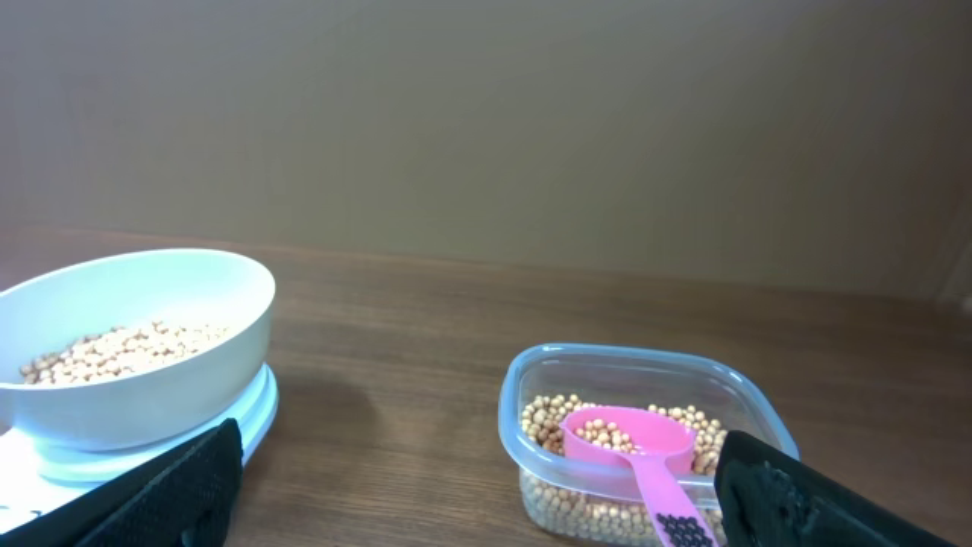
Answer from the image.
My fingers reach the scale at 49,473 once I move 240 millimetres to the left, 142 millimetres down and 126 millimetres forward.
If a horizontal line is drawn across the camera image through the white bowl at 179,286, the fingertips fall below it.
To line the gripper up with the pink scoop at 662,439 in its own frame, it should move 111 millimetres to the right and 148 millimetres down.
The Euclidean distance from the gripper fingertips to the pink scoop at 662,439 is 246 millimetres.
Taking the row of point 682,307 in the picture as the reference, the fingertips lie below it.
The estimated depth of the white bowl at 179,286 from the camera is 374 millimetres.
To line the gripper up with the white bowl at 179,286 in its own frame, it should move 232 millimetres to the left and 94 millimetres down.
